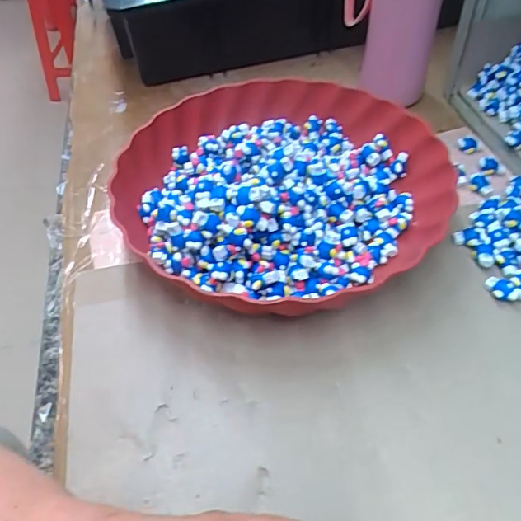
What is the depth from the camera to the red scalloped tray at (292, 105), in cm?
39.1
